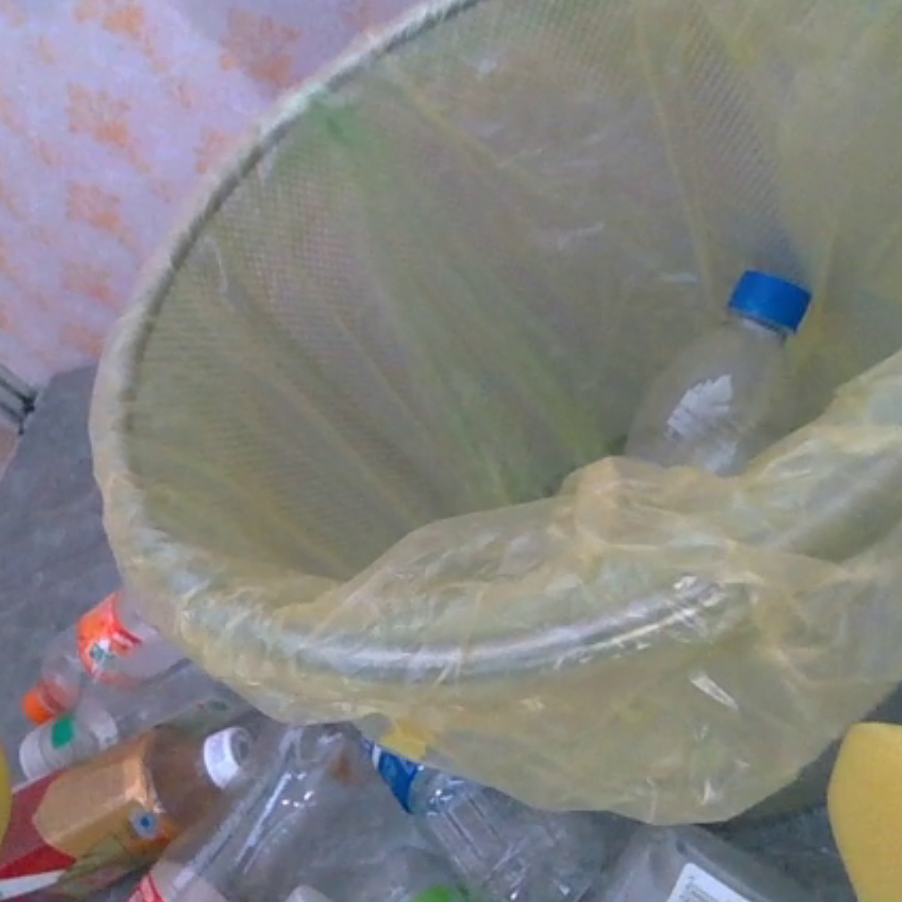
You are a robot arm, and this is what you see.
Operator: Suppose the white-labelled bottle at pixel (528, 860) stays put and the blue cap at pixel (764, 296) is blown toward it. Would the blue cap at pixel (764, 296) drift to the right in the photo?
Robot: no
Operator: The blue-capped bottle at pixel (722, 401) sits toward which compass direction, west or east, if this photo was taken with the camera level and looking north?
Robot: east
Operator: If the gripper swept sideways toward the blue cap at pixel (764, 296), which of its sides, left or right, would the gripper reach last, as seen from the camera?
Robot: right
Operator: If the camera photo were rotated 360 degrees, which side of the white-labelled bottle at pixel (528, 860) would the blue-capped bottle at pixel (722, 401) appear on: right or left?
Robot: right
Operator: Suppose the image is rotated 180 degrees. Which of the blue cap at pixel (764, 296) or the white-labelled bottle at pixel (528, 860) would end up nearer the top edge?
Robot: the white-labelled bottle
